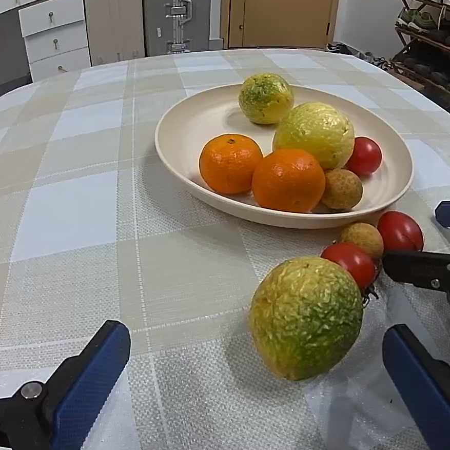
(1) Which one is less deep in the scene, the green-yellow fruit @ (307, 307) or the orange @ (289, 179)?
Solution: the green-yellow fruit
(2) For this image, determine the depth of the rough green-and-yellow fruit @ (315, 129).
Solution: 22.5 centimetres
(3) What is the direct line distance between the orange @ (289, 179) and the cream plate @ (207, 114)?
Solution: 17.2 centimetres
(4) depth of the cream plate
Solution: 32.7 centimetres
(5) need width of the green-yellow fruit @ (307, 307)
Solution: 5.4 centimetres
